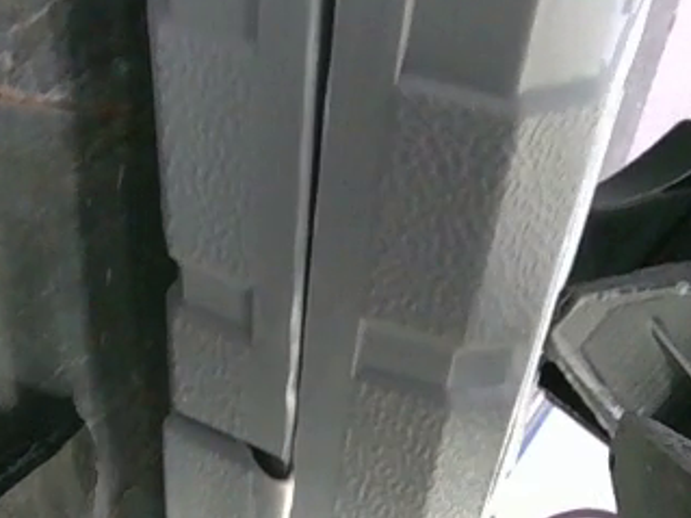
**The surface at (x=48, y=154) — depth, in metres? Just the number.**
0.122

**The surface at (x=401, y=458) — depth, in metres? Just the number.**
0.114

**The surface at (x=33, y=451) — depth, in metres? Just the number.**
0.123

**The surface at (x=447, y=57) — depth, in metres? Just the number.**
0.086

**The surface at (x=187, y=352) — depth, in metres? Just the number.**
0.124

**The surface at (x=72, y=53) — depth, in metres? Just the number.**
0.119

